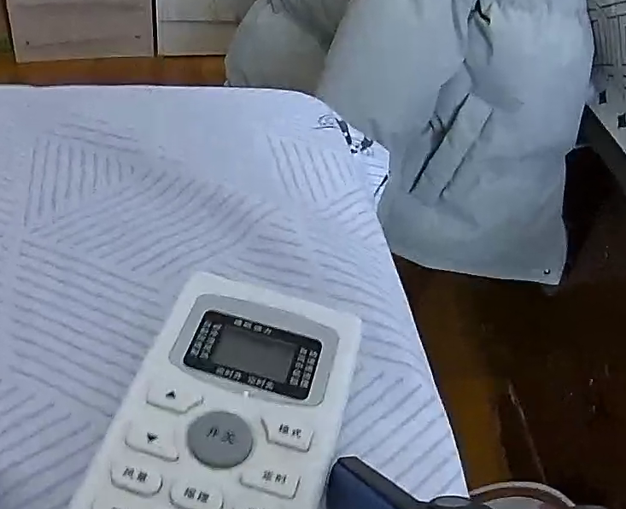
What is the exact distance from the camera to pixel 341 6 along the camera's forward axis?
0.743m

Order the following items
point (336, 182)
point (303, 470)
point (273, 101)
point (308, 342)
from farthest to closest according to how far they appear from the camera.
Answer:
point (273, 101) → point (336, 182) → point (308, 342) → point (303, 470)

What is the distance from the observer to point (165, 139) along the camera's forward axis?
25.9 cm

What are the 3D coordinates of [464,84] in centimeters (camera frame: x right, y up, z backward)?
(16.8, 18.2, -65.8)

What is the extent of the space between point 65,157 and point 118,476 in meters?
0.154

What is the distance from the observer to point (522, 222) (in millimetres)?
774

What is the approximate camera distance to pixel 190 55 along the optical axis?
1903mm

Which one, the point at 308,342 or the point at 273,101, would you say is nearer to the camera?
the point at 308,342

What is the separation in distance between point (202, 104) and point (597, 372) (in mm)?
692

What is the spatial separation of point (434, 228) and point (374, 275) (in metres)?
0.572

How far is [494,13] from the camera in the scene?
0.598 meters

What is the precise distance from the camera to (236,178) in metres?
0.246

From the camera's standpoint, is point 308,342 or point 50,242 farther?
point 50,242

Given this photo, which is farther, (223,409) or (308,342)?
(308,342)

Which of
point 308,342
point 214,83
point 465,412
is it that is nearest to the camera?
point 308,342

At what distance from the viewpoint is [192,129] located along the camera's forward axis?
10.55 inches

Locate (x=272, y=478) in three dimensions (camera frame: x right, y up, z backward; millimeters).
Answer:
(-8, -50, -137)

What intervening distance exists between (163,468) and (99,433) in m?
0.030

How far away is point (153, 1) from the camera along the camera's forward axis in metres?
1.767

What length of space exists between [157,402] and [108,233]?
8.6 cm

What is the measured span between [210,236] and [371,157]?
0.137m

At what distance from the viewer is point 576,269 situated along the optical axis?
2.741 feet

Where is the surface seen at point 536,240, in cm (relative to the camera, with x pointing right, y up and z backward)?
(29.8, 2.4, -80.8)
